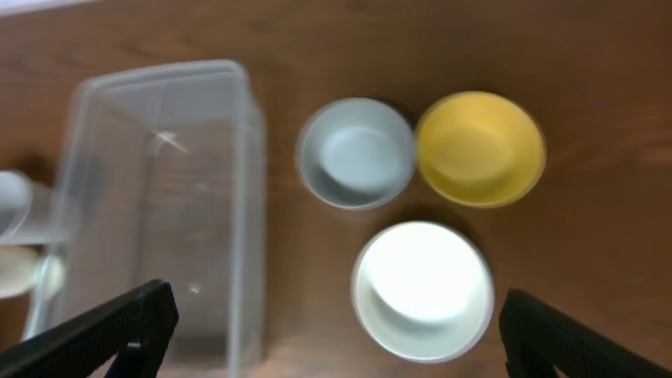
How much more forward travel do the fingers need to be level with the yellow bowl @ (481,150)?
About 282 mm.
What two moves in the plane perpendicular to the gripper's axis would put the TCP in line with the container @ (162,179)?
Left 215 mm, down 95 mm.
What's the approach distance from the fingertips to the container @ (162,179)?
About 316 mm.
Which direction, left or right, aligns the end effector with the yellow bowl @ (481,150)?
Right.
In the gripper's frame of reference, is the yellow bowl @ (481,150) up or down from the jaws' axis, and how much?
Down 45 mm.
